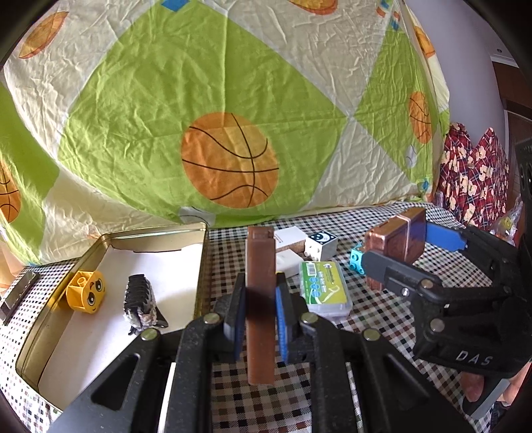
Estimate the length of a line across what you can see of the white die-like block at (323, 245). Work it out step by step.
True span ≈ 4.9 cm
Edge pixels: (304, 244), (337, 247)
Span in the image = √((337 − 304)² + (247 − 244)²) = 33 px
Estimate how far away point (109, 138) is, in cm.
21.8
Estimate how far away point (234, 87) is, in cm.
25.0
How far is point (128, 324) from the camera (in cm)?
17.1
